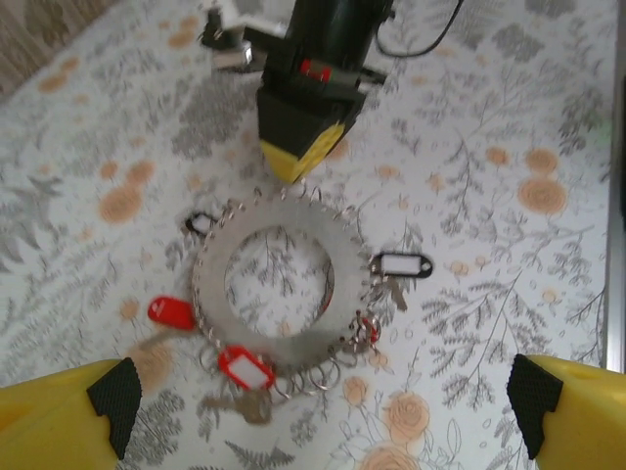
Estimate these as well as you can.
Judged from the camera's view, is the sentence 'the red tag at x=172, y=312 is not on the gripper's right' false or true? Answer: true
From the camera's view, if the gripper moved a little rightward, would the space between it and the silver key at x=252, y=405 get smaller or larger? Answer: larger
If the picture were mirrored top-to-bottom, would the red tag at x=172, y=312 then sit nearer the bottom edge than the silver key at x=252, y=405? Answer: yes
